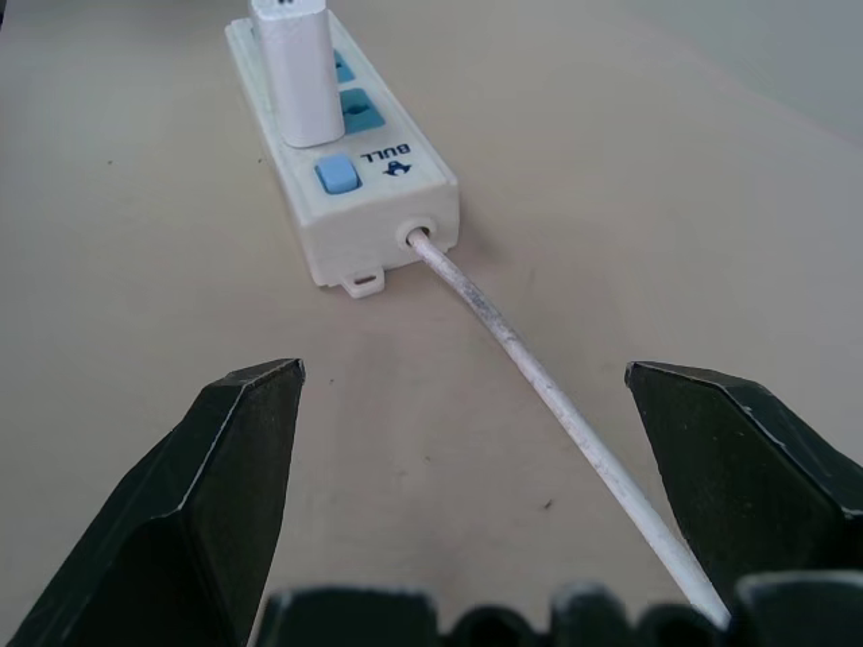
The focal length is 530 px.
Side to side, the width of the blue switch at (337, 171) is about 1.3 cm.
The estimated depth of the blue switch at (337, 171) from the camera is 18.7 cm.
The camera depth at the power strip at (375, 185) is 18.7 cm.
The segment joining the power strip at (375, 185) and the blue switch at (337, 171) has a length of 1.4 cm.
